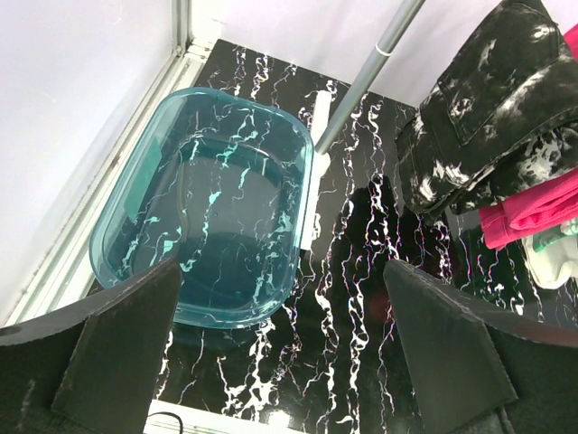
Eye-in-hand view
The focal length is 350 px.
Work out how far the spot at (278, 235) is from the camera's viewpoint.
about 57.3 centimeters

What's the distance to the spot at (336, 127) from the camera position?
about 56.3 centimeters

How far off is the spot at (95, 124) from whoever took this picture?
about 54.0 centimeters

Quick one: depth of the spot at (370, 110)?
about 78.6 centimeters

